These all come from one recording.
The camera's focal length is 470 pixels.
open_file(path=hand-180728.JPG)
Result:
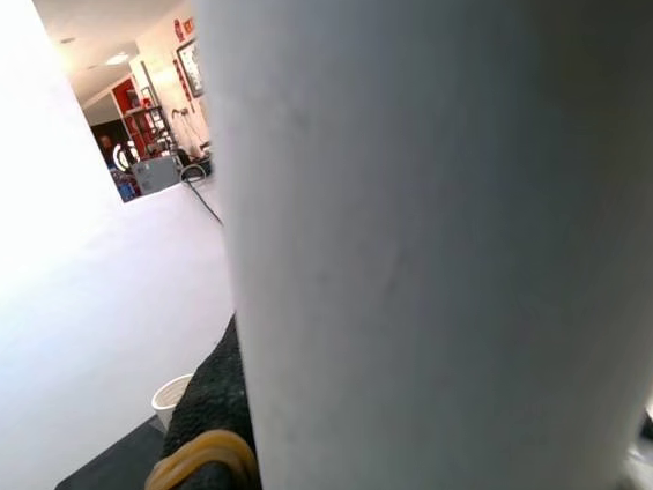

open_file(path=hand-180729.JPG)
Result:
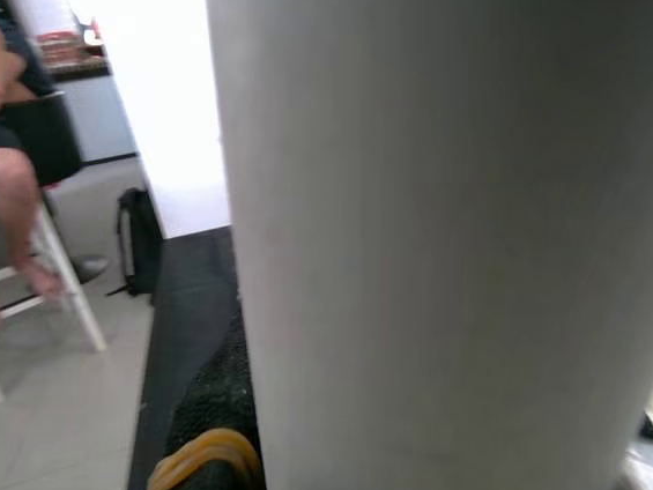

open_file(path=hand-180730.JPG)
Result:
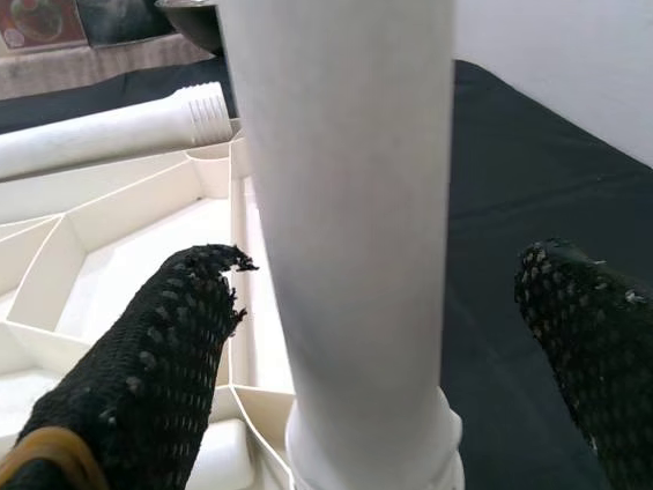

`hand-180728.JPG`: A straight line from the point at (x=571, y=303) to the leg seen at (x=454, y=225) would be 0.6 in long.
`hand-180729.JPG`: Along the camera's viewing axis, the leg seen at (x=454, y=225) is 1.7 in out.
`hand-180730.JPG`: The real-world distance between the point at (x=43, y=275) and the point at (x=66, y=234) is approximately 1.5 in.
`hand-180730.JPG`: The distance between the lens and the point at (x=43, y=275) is 10.1 in.
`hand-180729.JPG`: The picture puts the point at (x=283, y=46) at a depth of 1.7 in.
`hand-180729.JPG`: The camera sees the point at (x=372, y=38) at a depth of 1.5 in.
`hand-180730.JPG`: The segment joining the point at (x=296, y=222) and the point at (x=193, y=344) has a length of 1.0 in.
